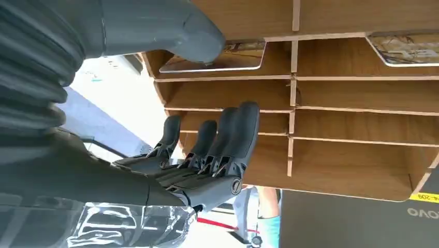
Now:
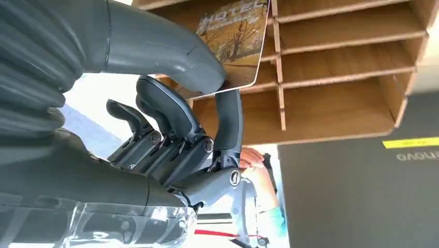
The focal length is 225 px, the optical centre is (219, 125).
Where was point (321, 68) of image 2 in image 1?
[338, 126]
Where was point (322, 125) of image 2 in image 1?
[331, 179]
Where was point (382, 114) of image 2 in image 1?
[401, 180]
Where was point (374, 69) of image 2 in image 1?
[397, 139]
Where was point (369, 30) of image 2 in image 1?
[398, 99]
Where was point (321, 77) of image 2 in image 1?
[336, 138]
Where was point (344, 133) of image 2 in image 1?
[353, 192]
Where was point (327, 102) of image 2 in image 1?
[342, 153]
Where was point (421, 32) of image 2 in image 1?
out of view
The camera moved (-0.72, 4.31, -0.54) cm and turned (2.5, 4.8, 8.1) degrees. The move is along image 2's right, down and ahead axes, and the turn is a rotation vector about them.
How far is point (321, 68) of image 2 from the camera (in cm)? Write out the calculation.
Match in image 1: (338, 126)
Lens distortion: small
Without the rotation = (338, 126) rotated by (-2.5, -4.8, -8.1) degrees = (315, 121)
Parallax in y = 121 - 68 = 53 px
Pixels from centre = 121 - 125 = -4 px
Depth = (focal length * move down - pixels from centre * move ahead) / parallax = (225 * 4.31 - (-4) * (-0.54)) / 53 = (969.75 - 2.16) / 53 = 967.59 / 53 = 18.3 cm
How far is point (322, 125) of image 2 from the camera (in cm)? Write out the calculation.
Match in image 1: (331, 179)
Lens distortion: small
Without the rotation = (331, 179) rotated by (-2.5, -4.8, -8.1) degrees = (316, 173)
Parallax in y = 173 - 125 = 48 px
Pixels from centre = 173 - 125 = 48 px
Depth = (focal length * move down - pixels from centre * move ahead) / parallax = (225 * 4.31 - 48 * (-0.54)) / 48 = (969.75 - (-25.92)) / 48 = 995.67 / 48 = 20.7 cm
